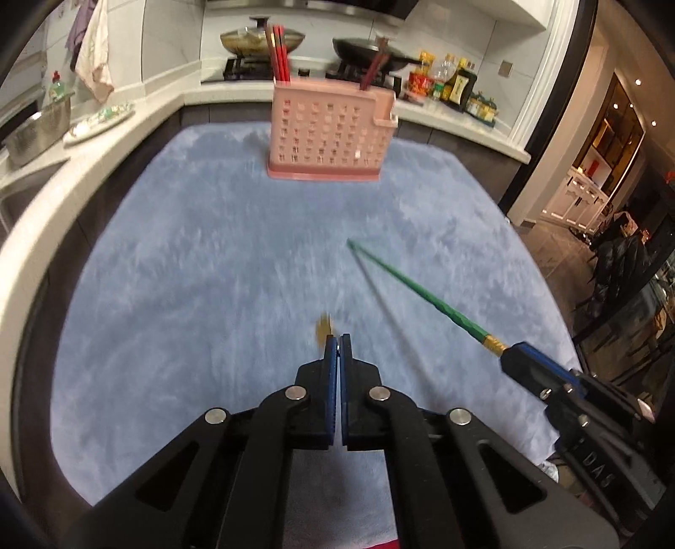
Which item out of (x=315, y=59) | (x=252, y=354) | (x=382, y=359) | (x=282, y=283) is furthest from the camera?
(x=315, y=59)

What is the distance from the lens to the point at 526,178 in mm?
933

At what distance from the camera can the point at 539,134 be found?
760 mm

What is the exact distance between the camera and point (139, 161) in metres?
0.389

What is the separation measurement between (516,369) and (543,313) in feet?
0.933

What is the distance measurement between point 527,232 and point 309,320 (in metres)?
2.724

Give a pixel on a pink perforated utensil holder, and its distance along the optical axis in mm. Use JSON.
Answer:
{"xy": [329, 135], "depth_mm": 328}

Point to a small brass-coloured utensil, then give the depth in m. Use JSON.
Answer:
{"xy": [323, 327], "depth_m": 0.235}

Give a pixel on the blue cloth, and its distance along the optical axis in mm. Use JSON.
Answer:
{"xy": [210, 253], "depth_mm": 259}

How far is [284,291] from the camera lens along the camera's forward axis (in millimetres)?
251

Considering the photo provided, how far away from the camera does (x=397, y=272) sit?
0.290 metres

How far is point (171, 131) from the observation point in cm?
51.0

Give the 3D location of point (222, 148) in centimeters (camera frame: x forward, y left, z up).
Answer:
(40.1, 21.2, 23.0)

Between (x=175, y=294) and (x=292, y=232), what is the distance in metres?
0.151

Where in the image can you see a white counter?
[42, 220]

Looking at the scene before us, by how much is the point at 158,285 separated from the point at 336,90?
1.023 feet

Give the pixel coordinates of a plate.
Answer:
[98,120]

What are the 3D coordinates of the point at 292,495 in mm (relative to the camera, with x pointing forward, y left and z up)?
(140, 34, -166)

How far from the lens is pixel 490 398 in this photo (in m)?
0.213

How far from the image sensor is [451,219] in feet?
1.279

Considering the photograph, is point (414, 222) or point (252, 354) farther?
point (414, 222)

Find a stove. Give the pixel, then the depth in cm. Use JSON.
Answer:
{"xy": [247, 69], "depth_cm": 68.1}

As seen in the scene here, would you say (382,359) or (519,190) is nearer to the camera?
(382,359)
